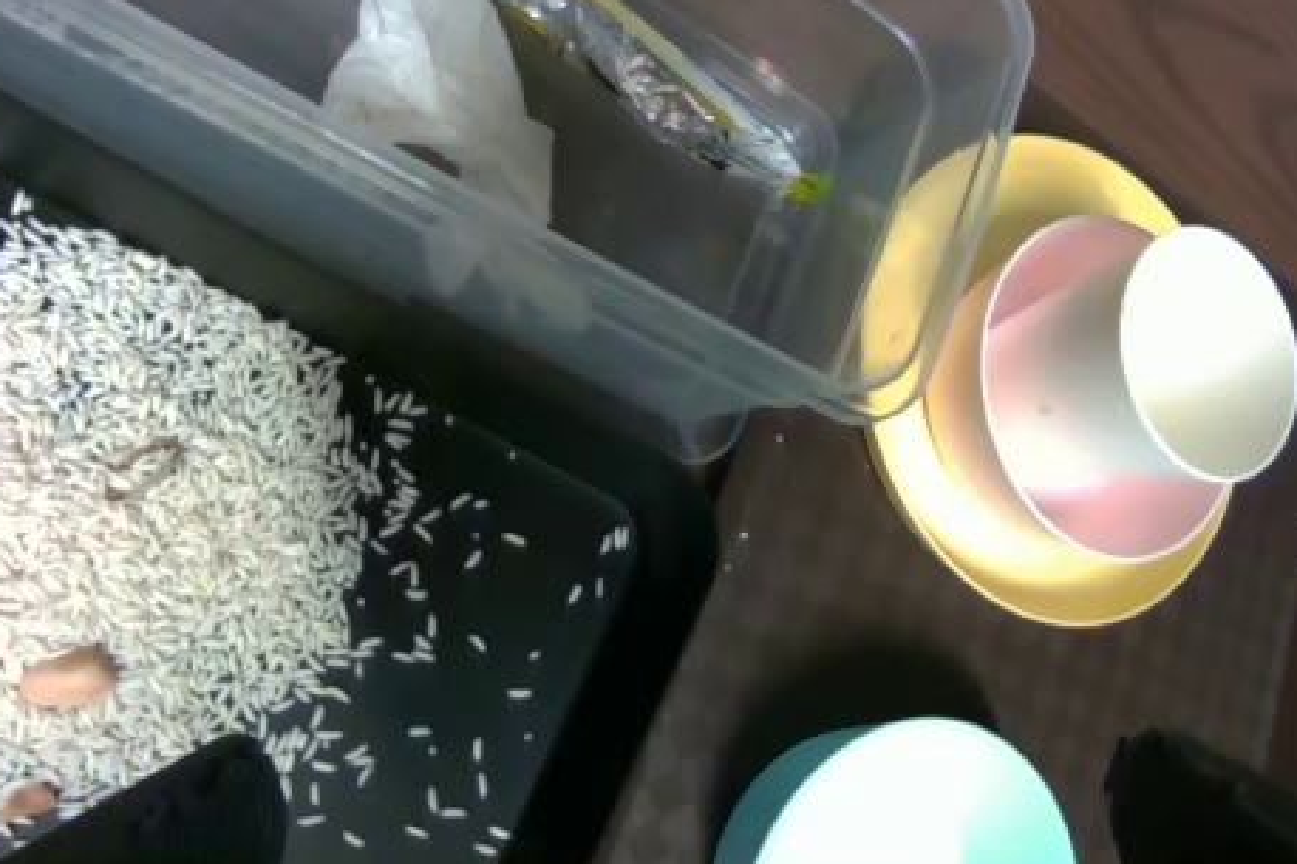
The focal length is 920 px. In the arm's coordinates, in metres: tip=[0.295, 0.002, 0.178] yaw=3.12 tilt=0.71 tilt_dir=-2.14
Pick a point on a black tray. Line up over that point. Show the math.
Black tray: at (573, 477)
Where the gripper would land: (418, 649)
Offset right in the picture: about 0.045 m
Offset up in the picture: about 0.052 m
Picture right, in the arm's axes = (cos(yaw), sin(yaw)) = (cos(3.12), sin(3.12)) = (-1.000, 0.022)
Picture up, in the arm's axes = (-sin(yaw), cos(yaw)) = (-0.022, -1.000)
Move = offset right * picture right + offset up * picture up = 0.045 * (-1.000, 0.022) + 0.052 * (-0.022, -1.000) = (-0.046, -0.051) m
New position = tip + move = (0.295, 0.002) + (-0.046, -0.051) = (0.249, -0.049) m
Distance to move = sqrt((-0.046)^2 + (-0.051)^2) = 0.069 m
Lined up before moving (within 0.02 m)? 0.069 >= 0.02, so no
